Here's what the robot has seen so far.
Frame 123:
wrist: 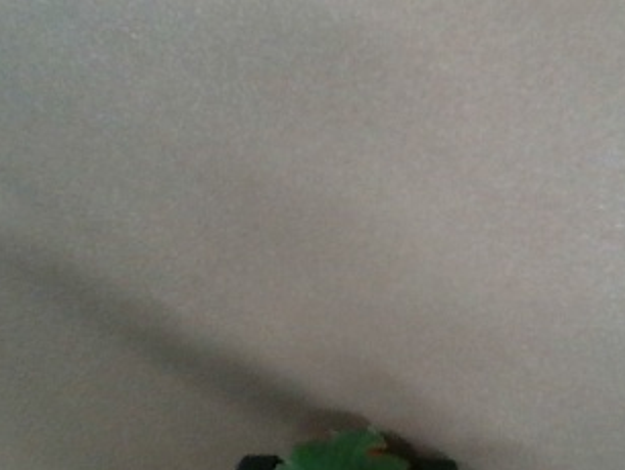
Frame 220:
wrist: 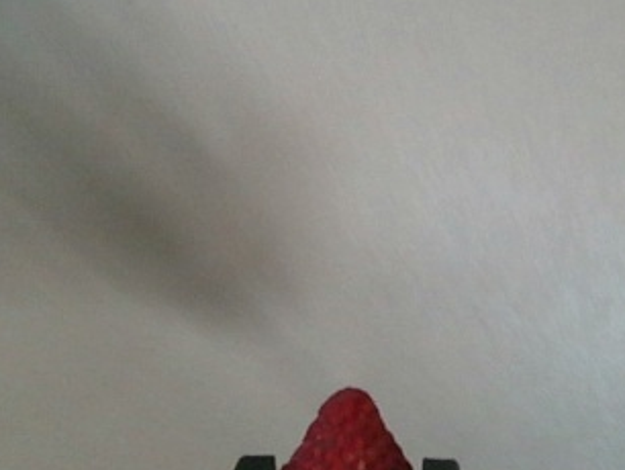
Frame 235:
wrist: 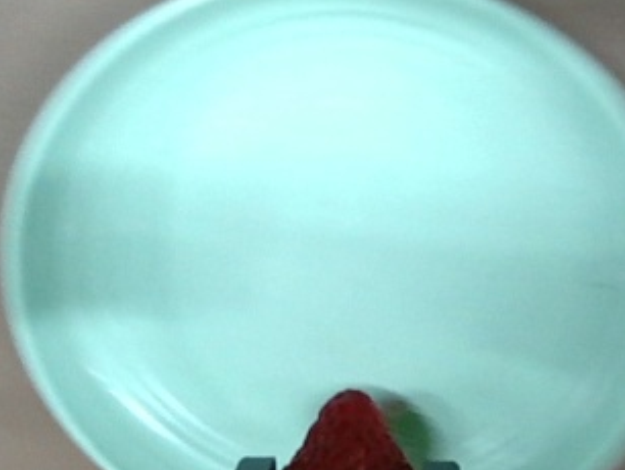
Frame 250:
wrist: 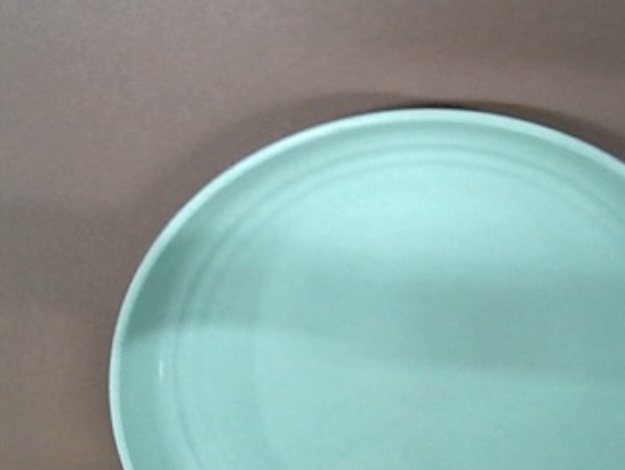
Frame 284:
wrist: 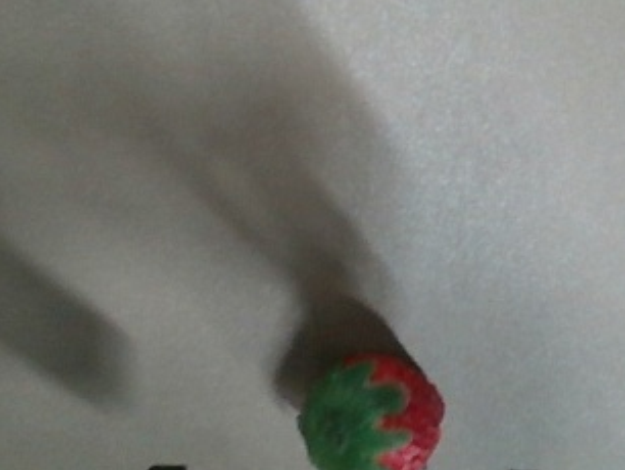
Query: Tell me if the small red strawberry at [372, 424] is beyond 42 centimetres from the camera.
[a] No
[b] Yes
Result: [a] No
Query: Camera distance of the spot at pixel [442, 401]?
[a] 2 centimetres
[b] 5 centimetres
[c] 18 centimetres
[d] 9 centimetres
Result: [c] 18 centimetres
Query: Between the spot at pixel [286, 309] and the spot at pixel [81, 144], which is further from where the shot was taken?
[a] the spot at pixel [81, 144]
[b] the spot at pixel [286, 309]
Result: [b] the spot at pixel [286, 309]
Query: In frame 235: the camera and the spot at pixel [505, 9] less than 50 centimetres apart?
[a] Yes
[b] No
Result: [a] Yes
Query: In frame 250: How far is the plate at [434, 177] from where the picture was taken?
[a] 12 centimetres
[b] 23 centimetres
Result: [b] 23 centimetres
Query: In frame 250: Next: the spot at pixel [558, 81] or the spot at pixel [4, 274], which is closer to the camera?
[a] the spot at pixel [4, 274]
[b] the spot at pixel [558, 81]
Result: [b] the spot at pixel [558, 81]
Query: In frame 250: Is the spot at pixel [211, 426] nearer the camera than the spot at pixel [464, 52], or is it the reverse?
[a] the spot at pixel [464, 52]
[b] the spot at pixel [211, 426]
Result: [a] the spot at pixel [464, 52]
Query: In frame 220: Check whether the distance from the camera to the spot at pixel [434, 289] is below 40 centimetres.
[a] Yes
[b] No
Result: [a] Yes
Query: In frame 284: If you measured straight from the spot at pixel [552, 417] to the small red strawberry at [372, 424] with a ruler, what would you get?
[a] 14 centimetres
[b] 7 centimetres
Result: [b] 7 centimetres
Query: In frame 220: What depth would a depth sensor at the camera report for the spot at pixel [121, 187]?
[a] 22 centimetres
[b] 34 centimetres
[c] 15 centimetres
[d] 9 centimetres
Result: [a] 22 centimetres
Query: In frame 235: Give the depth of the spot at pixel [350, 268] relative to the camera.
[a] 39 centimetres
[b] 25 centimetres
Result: [b] 25 centimetres
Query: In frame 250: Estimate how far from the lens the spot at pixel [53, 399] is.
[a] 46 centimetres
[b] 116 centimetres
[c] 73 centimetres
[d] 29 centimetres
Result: [d] 29 centimetres
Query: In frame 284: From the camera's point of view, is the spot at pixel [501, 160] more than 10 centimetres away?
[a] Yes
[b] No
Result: [a] Yes
